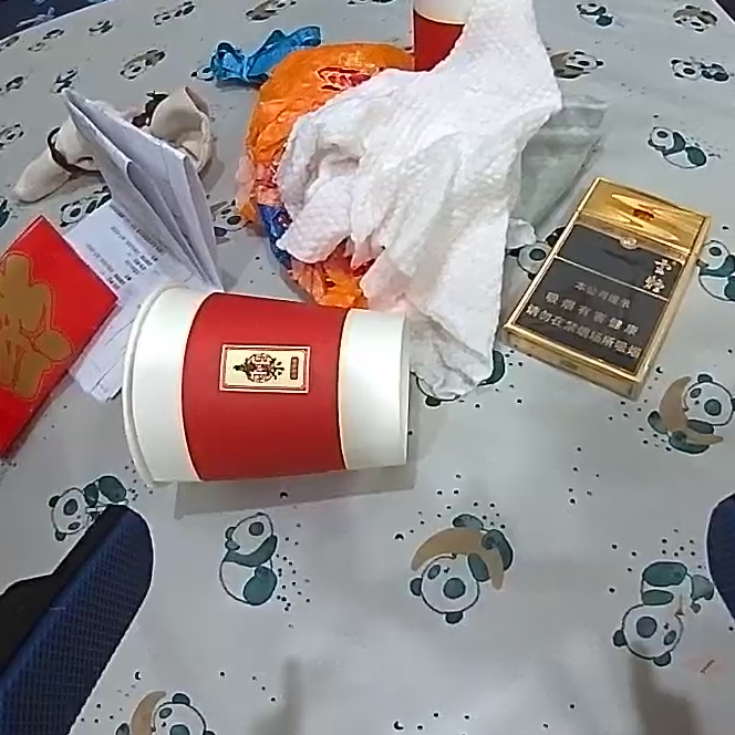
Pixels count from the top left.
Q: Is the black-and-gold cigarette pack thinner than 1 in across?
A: No
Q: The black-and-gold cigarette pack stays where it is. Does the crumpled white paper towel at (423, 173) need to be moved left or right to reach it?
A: right
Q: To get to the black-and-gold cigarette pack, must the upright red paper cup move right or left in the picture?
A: right
